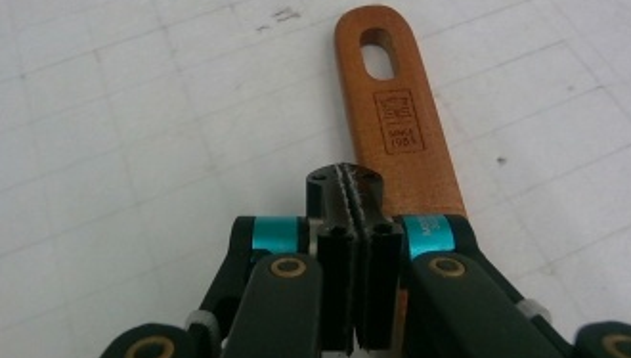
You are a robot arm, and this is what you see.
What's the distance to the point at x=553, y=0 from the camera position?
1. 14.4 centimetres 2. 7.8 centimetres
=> 1.
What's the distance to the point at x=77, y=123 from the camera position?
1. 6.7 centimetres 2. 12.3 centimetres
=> 2.
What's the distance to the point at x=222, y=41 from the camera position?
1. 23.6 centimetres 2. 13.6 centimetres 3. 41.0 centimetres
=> 2.
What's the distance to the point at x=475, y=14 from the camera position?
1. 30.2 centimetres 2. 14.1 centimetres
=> 2.
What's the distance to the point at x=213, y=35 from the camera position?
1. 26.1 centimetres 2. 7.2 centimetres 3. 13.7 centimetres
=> 3.
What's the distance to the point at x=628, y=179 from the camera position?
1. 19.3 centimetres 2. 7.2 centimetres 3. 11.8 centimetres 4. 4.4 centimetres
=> 3.
